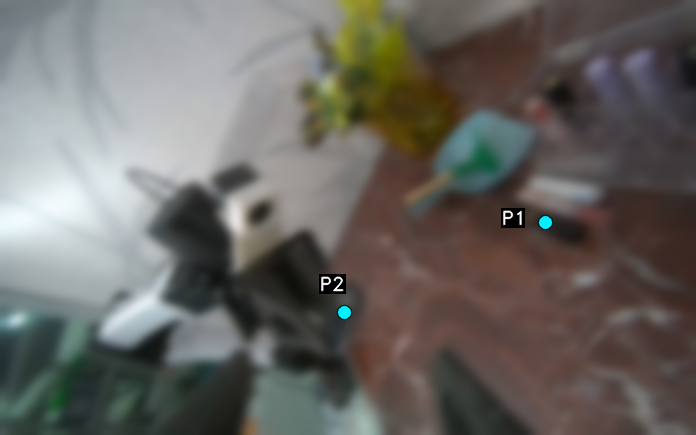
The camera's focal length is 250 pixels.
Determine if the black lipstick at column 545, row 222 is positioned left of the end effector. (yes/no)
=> no
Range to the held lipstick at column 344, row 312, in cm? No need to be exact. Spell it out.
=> fourteen centimetres
